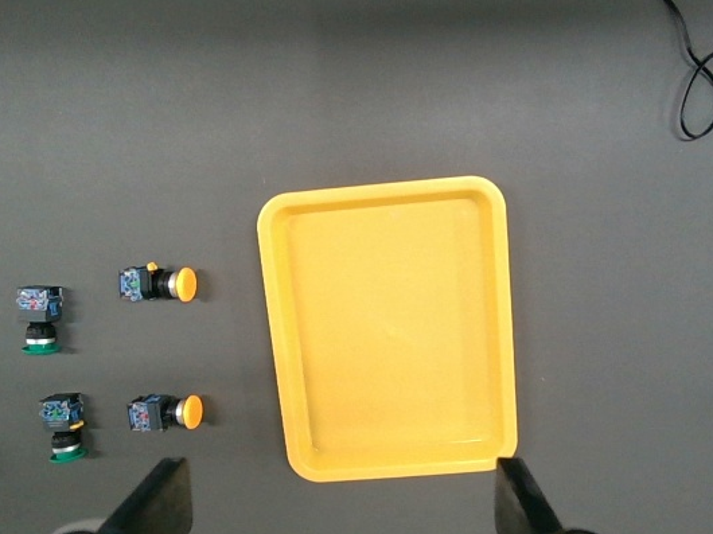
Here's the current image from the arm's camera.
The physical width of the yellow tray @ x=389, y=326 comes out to 26.6cm.
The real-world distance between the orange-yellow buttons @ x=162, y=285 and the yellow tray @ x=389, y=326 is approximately 26.0cm.
